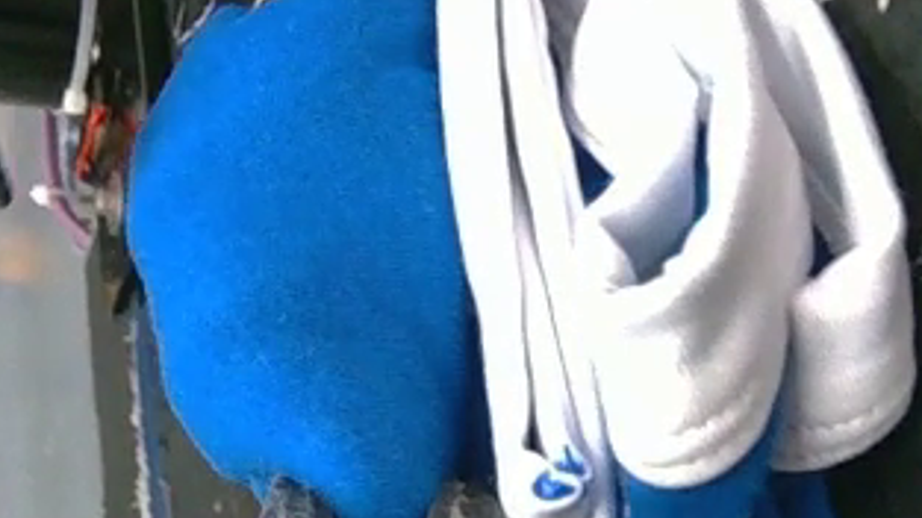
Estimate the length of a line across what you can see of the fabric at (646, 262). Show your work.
True size ≈ 4.4 cm
Edge pixels: (473, 290), (904, 222)
Size in the image = √((904 − 473)² + (290 − 222)²) = 436 px
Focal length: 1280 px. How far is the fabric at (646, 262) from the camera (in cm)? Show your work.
Distance = focal length × true size / size in the image = 1280 × 4.4 / 436 = 12.9 cm
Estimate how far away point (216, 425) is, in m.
0.142
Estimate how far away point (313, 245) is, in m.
0.140
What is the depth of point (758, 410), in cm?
11.1
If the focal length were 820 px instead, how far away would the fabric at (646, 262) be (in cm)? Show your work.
Distance = focal length × true size / size in the image = 820 × 4.4 / 436 = 8.3 cm
